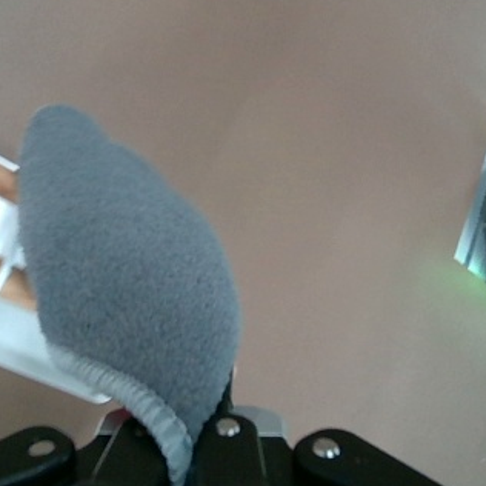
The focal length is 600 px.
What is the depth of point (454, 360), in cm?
55.4
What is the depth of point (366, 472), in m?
0.102
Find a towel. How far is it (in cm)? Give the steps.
Location: (128, 274)
Edges: (50, 355), (204, 218)
Size in the image = sqrt((204 - 50)^2 + (355 - 218)^2) = 206 px
True size: about 5.1 cm
Depth = focal length * true size / size in the image = 600 * 5.1 / 206 = 14.9 cm
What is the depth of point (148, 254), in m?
0.148
